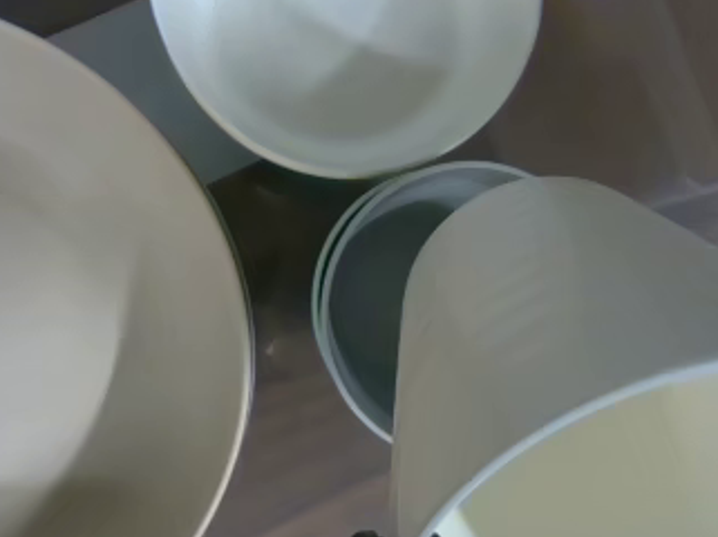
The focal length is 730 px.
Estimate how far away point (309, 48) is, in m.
0.261
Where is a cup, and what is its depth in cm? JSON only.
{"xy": [710, 491], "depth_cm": 14.0}
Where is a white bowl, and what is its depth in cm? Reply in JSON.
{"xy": [347, 19], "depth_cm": 26.2}
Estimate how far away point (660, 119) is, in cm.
31.5
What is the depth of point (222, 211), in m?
0.280
